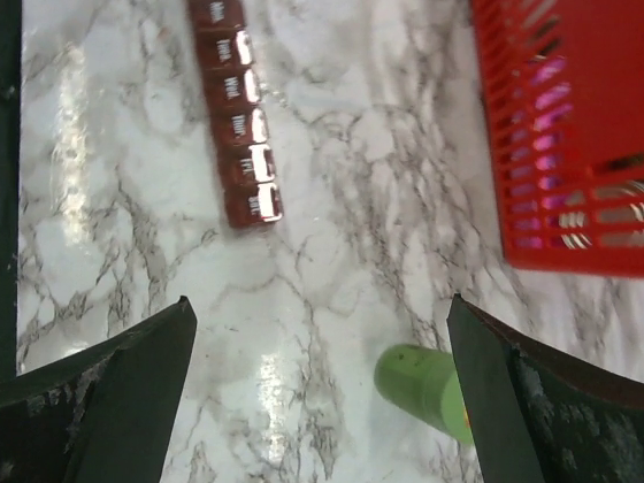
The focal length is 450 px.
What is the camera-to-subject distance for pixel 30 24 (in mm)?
323

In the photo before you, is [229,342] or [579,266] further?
[229,342]

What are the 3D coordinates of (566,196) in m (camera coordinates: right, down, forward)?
(0.171, -0.032, 0.310)

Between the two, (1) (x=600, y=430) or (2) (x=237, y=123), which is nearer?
(1) (x=600, y=430)

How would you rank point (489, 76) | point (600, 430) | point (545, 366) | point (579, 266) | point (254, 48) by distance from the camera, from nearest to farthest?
point (600, 430), point (545, 366), point (579, 266), point (254, 48), point (489, 76)

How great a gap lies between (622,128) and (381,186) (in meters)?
0.174

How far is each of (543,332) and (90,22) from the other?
1.456 ft

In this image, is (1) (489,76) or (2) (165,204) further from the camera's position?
(1) (489,76)

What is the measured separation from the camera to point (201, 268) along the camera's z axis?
0.332 meters

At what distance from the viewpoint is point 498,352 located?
102 mm

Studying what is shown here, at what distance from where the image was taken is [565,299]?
40.7cm

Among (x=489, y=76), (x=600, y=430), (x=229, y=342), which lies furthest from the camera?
(x=489, y=76)

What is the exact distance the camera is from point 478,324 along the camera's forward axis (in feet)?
0.387

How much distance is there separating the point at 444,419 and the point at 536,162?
20.1 cm

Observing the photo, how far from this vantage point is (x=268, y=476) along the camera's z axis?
32.6 cm

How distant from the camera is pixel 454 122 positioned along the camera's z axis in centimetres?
39.9

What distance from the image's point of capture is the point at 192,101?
34.4cm

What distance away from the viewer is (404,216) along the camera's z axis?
376 mm

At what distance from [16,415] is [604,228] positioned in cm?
30.4

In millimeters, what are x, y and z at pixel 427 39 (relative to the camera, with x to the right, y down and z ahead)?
(94, -179, 401)

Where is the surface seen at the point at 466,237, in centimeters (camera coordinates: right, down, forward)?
(12.5, -0.3, 38.9)

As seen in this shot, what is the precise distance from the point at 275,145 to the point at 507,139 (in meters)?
0.193

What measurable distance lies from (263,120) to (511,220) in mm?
218
